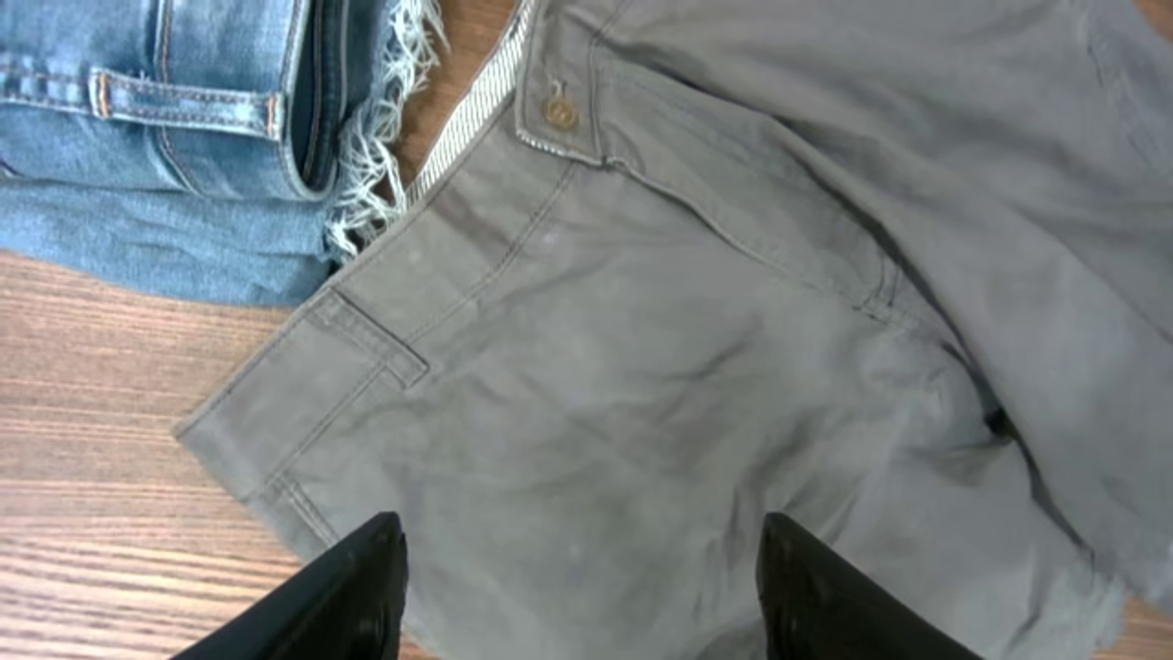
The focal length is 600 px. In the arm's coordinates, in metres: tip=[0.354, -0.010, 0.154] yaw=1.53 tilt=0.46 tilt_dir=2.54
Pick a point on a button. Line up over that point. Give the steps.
Button: pixel (559, 114)
Where the gripper would land: (489, 384)
Error right in the image: about 0.029 m
Error up in the image: about 0.113 m
Image right, in the arm's axes = (cos(yaw), sin(yaw)) = (cos(1.53), sin(1.53)) = (0.041, 0.999)
Image up, in the arm's axes = (-sin(yaw), cos(yaw)) = (-0.999, 0.041)
Move = error right * image right + error up * image up = 0.029 * (0.041, 0.999) + 0.113 * (-0.999, 0.041) = (-0.112, 0.034) m
Target = tip + move = (0.354, -0.010) + (-0.112, 0.034) = (0.242, 0.024) m
Distance to move = sqrt((-0.112)^2 + 0.034^2) = 0.117 m
Lined up before the move (within 0.02 m)? 0.117 >= 0.02, so no
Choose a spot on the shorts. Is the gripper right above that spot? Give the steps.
Shorts: pixel (697, 367)
Where the gripper would land: (489, 384)
Error right in the image: about 0.093 m
Error up in the image: about 0.006 m
Image right, in the arm's axes = (cos(yaw), sin(yaw)) = (cos(1.53), sin(1.53)) = (0.041, 0.999)
Image up, in the arm's axes = (-sin(yaw), cos(yaw)) = (-0.999, 0.041)
Move = error right * image right + error up * image up = 0.093 * (0.041, 0.999) + 0.006 * (-0.999, 0.041) = (-0.002, 0.093) m
Target = tip + move = (0.354, -0.010) + (-0.002, 0.093) = (0.352, 0.083) m
Distance to move = sqrt((-0.002)^2 + 0.093^2) = 0.093 m
Lined up (within 0.02 m)? 0.093 >= 0.02, so no
